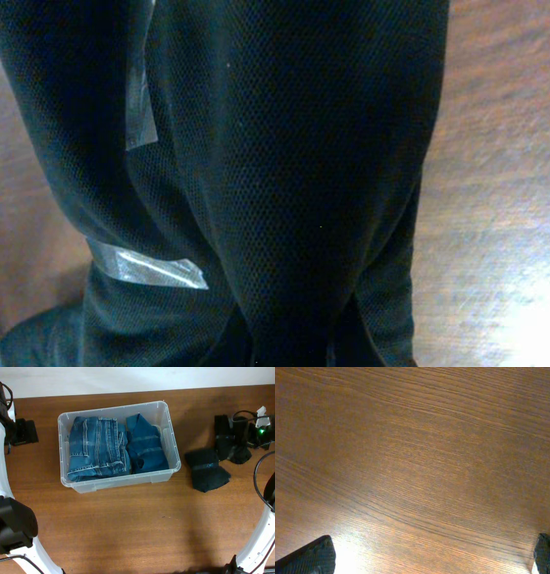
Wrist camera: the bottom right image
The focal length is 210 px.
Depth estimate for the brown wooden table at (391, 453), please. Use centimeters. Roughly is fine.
30 centimeters
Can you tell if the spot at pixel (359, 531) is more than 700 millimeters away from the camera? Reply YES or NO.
NO
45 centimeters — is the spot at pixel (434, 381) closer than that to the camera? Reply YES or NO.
YES
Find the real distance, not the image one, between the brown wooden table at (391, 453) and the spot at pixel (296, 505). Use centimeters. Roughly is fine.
18 centimeters
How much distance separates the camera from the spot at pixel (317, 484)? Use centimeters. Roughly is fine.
34 centimeters
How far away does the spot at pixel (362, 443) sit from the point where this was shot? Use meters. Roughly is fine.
0.31 meters
